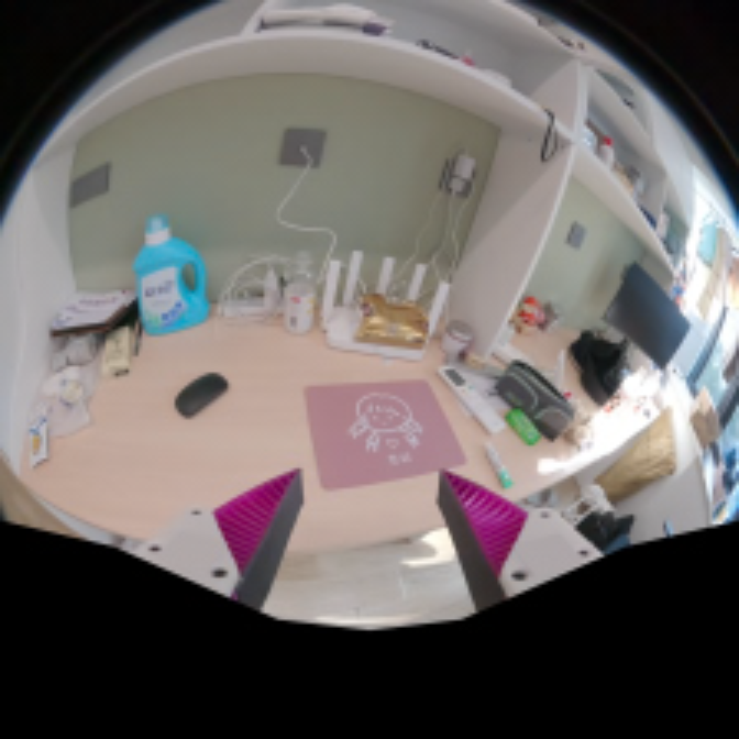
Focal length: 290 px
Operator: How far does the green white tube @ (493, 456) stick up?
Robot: around 0.018 m
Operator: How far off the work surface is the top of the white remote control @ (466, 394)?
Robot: around 0.021 m
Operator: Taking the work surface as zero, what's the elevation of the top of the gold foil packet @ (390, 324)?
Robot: around 0.111 m
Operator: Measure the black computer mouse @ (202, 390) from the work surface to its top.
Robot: around 0.023 m
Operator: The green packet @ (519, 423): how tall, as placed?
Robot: around 0.023 m
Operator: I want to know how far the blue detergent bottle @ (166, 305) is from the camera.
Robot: around 0.509 m
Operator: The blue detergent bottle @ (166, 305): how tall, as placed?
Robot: around 0.255 m
